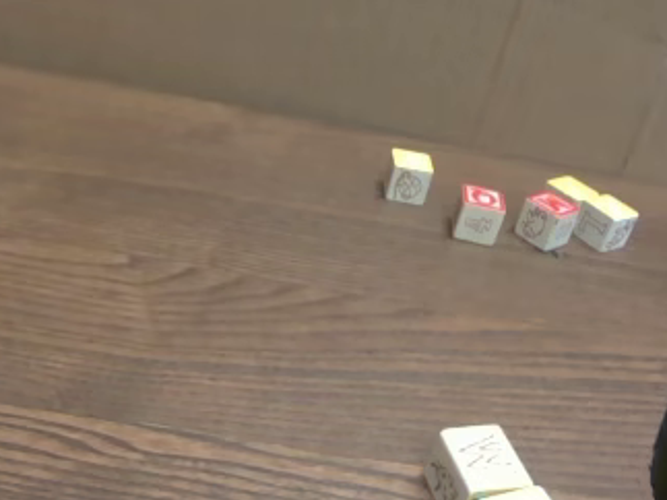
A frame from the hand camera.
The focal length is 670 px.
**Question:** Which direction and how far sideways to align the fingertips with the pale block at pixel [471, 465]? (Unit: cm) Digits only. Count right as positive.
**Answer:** 7.2

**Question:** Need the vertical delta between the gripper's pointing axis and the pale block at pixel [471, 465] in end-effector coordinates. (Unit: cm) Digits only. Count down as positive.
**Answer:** 14.5

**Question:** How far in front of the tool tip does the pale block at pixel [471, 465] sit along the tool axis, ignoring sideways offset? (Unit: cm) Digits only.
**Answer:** 12.4

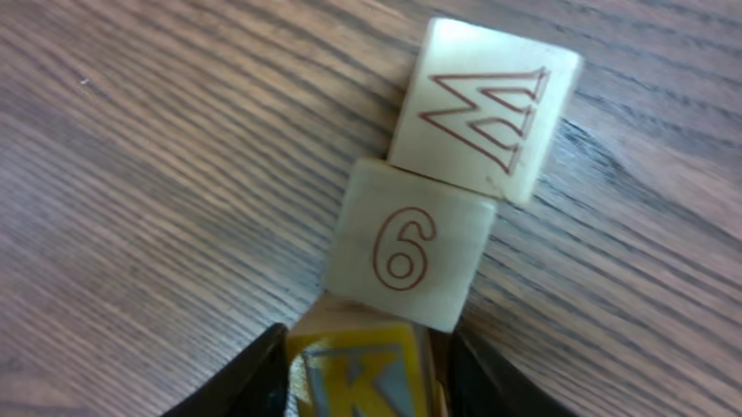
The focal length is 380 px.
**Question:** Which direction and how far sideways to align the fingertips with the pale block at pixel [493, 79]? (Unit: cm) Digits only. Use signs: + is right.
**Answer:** 2.4

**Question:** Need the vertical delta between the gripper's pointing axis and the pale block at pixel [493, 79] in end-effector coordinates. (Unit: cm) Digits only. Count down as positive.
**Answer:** -6.4

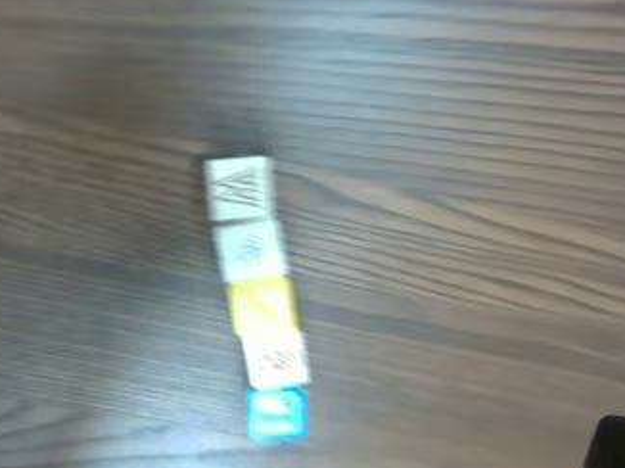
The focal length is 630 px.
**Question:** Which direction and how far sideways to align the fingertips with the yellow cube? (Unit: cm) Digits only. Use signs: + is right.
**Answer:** 0.6

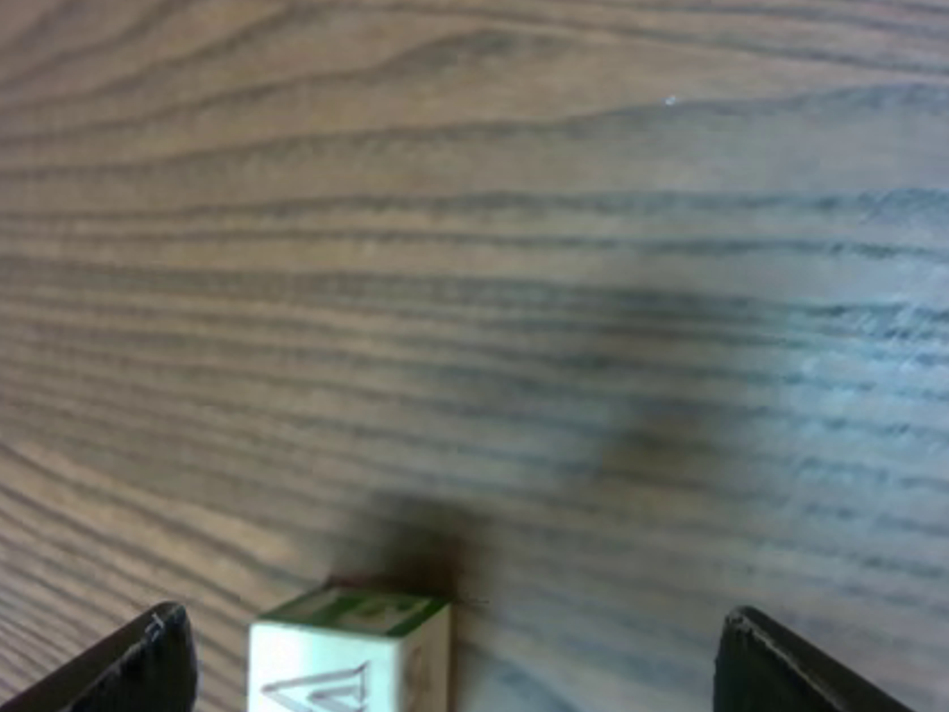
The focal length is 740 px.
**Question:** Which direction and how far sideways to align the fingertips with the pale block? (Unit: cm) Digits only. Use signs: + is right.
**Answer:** -1.7

